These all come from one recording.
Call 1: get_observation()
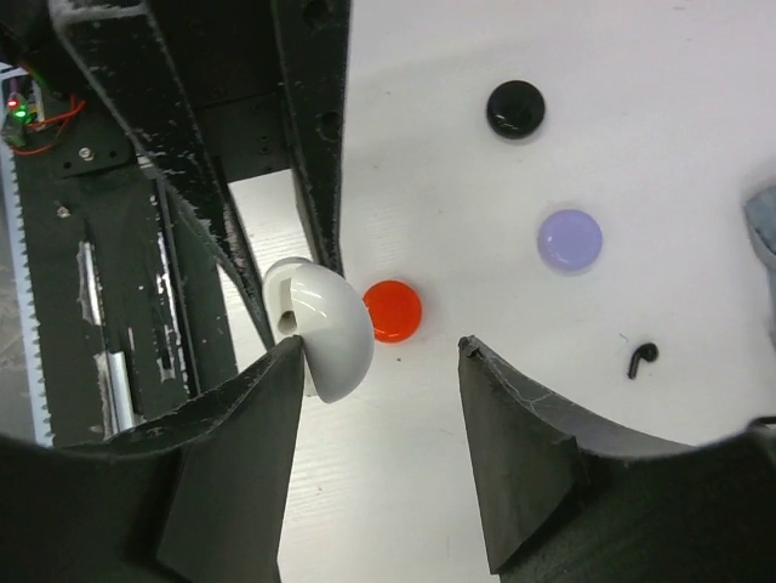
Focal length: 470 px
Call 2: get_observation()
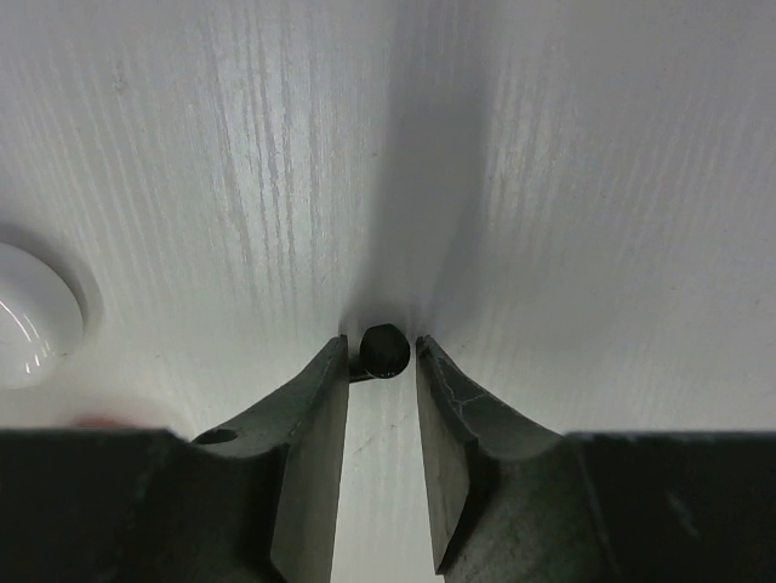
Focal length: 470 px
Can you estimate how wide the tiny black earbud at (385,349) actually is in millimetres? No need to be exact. About 16 mm
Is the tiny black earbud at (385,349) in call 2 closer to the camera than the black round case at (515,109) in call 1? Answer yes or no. Yes
